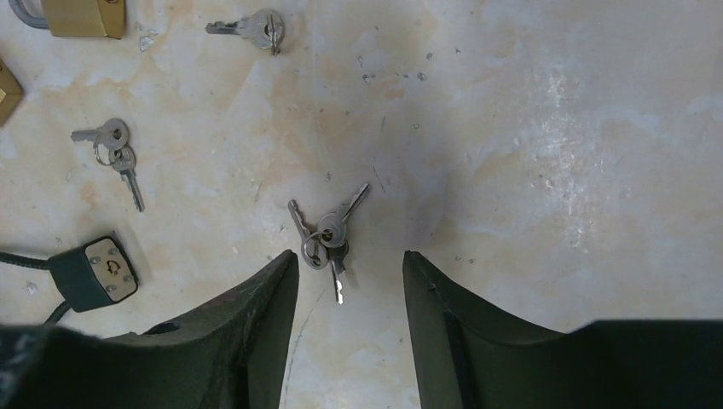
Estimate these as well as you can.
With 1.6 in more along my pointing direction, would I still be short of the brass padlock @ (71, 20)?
yep
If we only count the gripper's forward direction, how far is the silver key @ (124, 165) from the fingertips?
5.1 cm
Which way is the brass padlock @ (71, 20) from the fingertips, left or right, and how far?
left 11.8 cm
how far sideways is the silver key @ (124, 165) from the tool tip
left 11.2 cm
